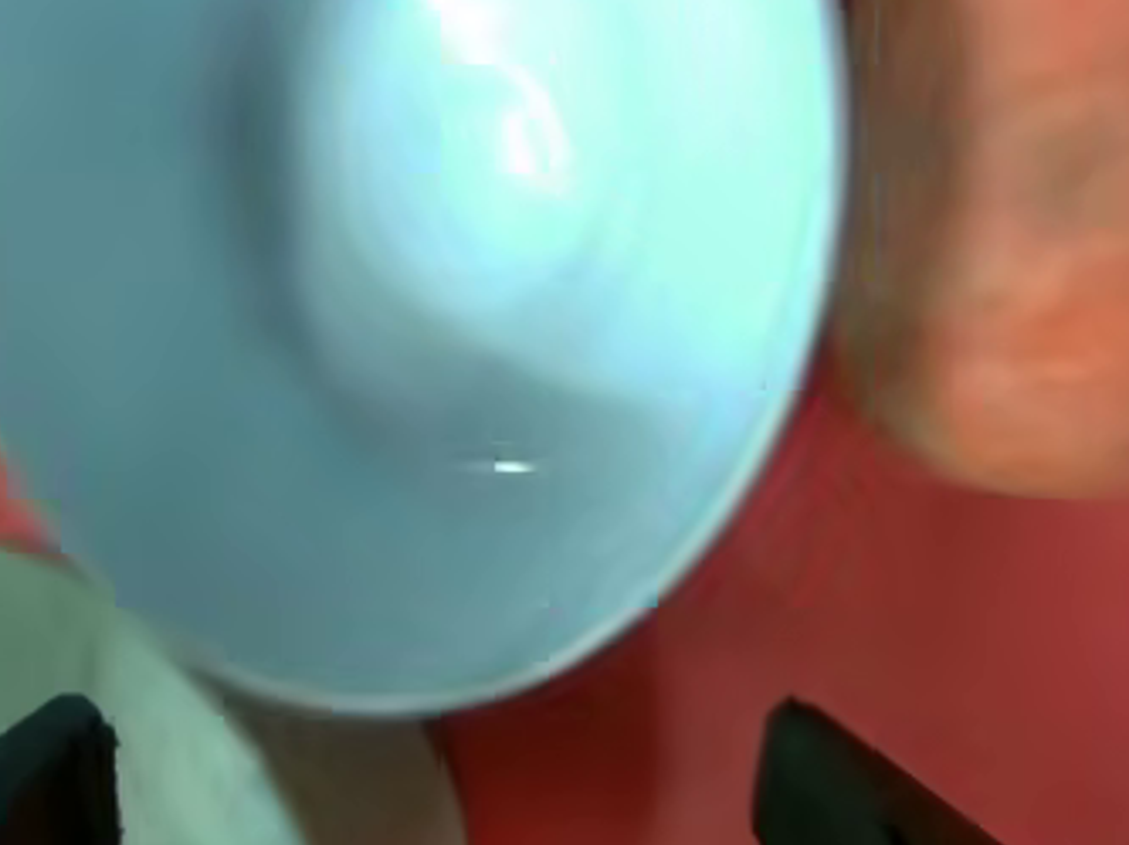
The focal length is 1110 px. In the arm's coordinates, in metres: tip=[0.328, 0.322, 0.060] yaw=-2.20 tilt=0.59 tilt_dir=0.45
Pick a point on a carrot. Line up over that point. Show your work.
Carrot: pixel (1062, 266)
Going straight down, the gripper lands at: (544, 651)
Offset right in the picture ≈ 0.044 m
Offset up in the picture ≈ 0.042 m
Picture right, in the arm's axes = (cos(yaw), sin(yaw)) = (cos(-2.20), sin(-2.20)) = (-0.589, -0.808)
Picture up, in the arm's axes = (-sin(yaw), cos(yaw)) = (0.808, -0.589)
Move = offset right × picture right + offset up × picture up = 0.044 × (-0.589, -0.808) + 0.042 × (0.808, -0.589) = (0.008, -0.060) m
New position = tip + move = (0.328, 0.322) + (0.008, -0.060) = (0.336, 0.262) m
Distance to move = √(0.008² + (-0.060)²) = 0.061 m
Lined up to begin with (within 0.02 m)? 0.061 ≥ 0.02, so no
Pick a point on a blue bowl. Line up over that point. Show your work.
Blue bowl: pixel (384, 83)
Going straight down, the gripper lands at: (544, 651)
Offset right in the picture ≈ -0.043 m
Offset up in the picture ≈ 0.062 m
Picture right, in the arm's axes = (cos(yaw), sin(yaw)) = (cos(-2.20), sin(-2.20)) = (-0.589, -0.808)
Picture up, in the arm's axes = (-sin(yaw), cos(yaw)) = (0.808, -0.589)
Move = offset right × picture right + offset up × picture up = -0.043 × (-0.589, -0.808) + 0.062 × (0.808, -0.589) = (0.075, -0.002) m
New position = tip + move = (0.328, 0.322) + (0.075, -0.002) = (0.403, 0.320) m
Distance to move = √(0.075² + (-0.002)²) = 0.075 m
Lined up to begin with (within 0.02 m)? 0.075 ≥ 0.02, so no
